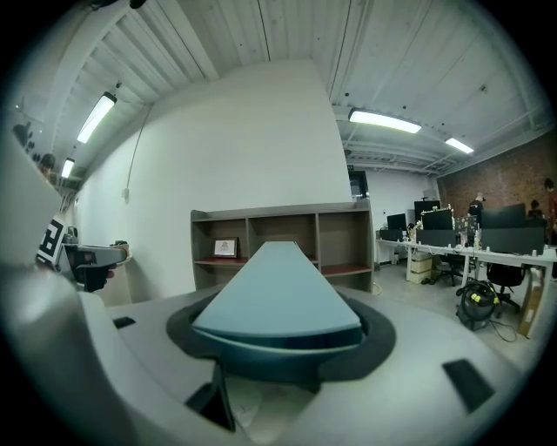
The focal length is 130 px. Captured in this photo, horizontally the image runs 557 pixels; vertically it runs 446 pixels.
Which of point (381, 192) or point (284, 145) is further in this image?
point (381, 192)

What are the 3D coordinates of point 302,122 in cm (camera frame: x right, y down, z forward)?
(15.4, -63.3, 72.3)

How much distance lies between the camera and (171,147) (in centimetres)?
80.7

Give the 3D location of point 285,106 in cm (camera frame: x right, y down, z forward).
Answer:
(5.2, -79.0, 74.0)

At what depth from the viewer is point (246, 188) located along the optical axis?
28.54 inches

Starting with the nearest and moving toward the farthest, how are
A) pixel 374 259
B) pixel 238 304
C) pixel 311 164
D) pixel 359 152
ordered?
pixel 238 304, pixel 311 164, pixel 359 152, pixel 374 259

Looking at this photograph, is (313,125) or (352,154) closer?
(313,125)

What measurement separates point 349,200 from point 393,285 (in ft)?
7.914

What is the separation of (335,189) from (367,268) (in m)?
0.436

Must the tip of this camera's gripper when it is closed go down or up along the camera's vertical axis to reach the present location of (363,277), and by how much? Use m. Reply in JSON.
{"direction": "down", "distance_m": 0.231}

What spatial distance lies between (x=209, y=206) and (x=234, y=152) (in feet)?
1.216

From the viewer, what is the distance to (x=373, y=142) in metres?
2.057

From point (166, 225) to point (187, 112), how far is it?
3.235ft

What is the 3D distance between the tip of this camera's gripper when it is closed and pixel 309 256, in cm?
55.5

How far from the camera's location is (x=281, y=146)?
0.723m

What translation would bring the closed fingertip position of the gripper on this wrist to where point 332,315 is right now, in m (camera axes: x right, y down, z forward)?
(0.035, -0.004, -0.050)

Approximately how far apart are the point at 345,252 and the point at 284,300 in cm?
67.7

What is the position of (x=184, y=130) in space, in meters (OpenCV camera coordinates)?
(-0.758, -0.736, 0.807)

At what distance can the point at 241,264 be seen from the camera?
0.559m

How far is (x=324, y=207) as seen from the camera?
0.659m

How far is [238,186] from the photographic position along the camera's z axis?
0.730 meters

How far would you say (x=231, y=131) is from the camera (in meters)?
0.761

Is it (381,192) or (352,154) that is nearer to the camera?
(352,154)

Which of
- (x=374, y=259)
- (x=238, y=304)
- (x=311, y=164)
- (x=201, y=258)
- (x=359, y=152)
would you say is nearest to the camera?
(x=238, y=304)

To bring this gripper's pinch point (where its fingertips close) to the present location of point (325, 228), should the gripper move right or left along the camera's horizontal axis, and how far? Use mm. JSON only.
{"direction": "right", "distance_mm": 248}

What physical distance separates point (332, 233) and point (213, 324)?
26.74 inches

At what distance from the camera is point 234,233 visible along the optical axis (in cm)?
70.7
